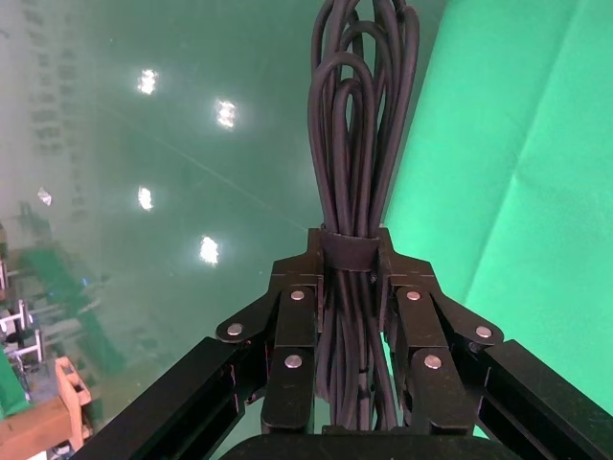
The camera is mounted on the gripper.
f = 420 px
The picture puts pixel <584, 231> at a depth of 30.7 cm.
The picture puts pixel <199, 162> at a depth of 69.3 cm.
Judging by eye, pixel <201, 113> is 65.7 cm from the camera.
Judging by eye, pixel <542, 233> is 32.9 cm from the camera.
The camera sees pixel <541, 275> at a depth of 33.5 cm.
The camera depth at pixel <321, 249> is 15.1 cm.
The distance separating pixel <199, 162> and pixel <541, 275> is roughly 53.5 cm.
